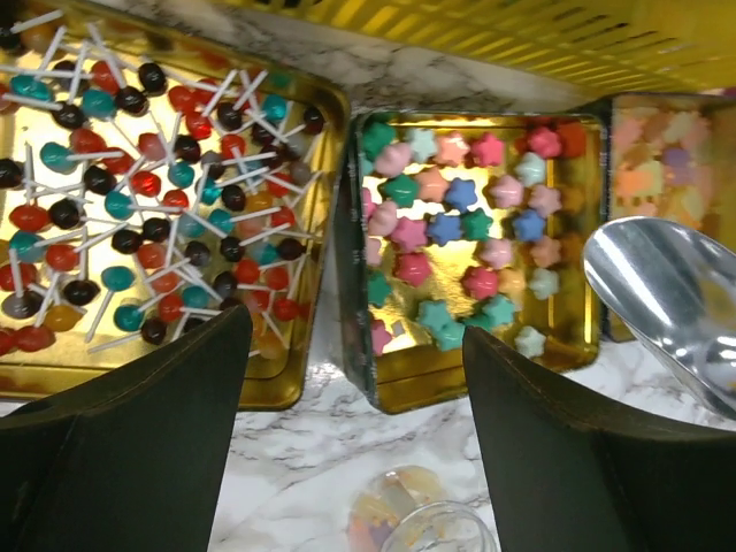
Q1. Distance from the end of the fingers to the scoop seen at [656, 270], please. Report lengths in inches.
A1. 6 in

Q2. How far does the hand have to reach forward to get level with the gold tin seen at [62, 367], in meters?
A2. 0.04 m

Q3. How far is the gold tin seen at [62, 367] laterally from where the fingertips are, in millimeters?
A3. Left by 161 mm

